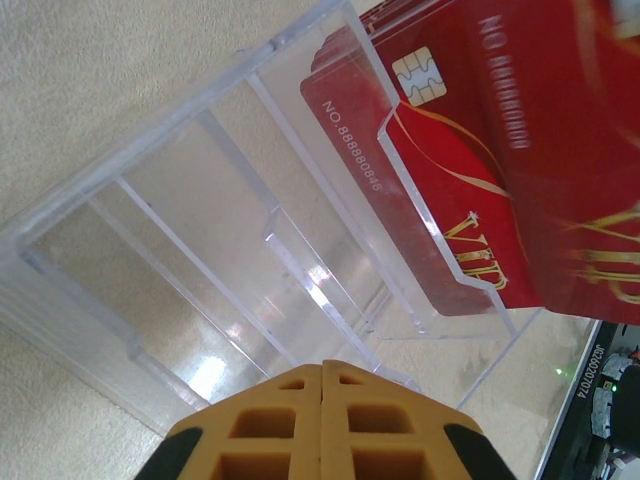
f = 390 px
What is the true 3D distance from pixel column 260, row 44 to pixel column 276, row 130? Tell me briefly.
Looks like 2.7 cm.
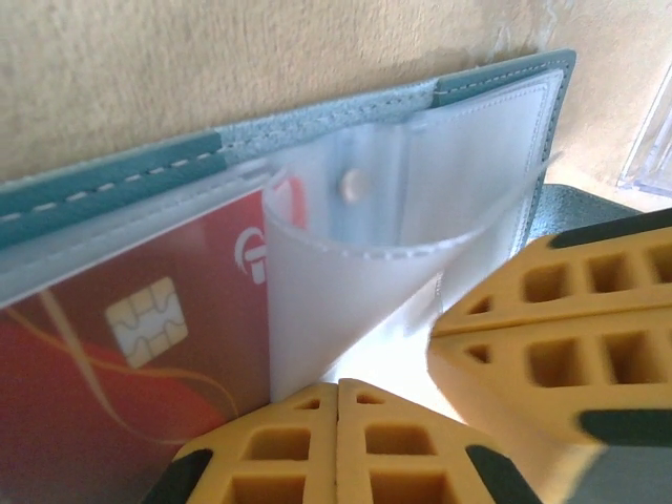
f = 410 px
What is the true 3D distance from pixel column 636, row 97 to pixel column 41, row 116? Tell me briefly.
Looks like 22.3 cm.
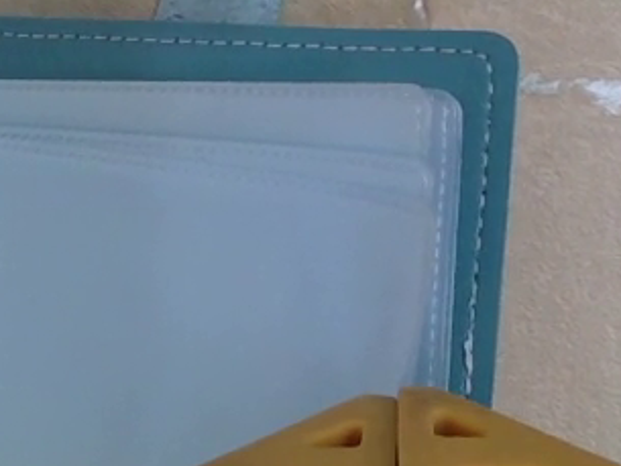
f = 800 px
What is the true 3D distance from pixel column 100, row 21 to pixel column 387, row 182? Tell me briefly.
Looks like 5.6 cm.
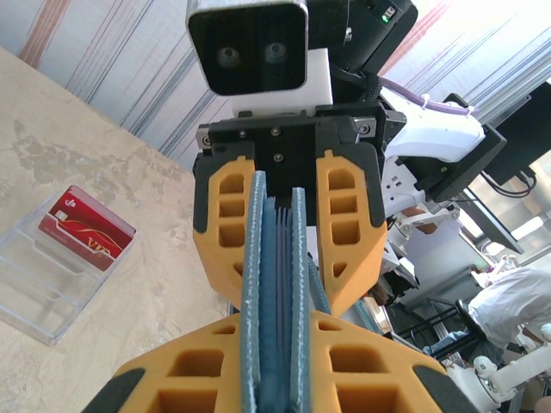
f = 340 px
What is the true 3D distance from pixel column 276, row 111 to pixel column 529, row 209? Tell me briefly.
Looks like 354.9 cm.
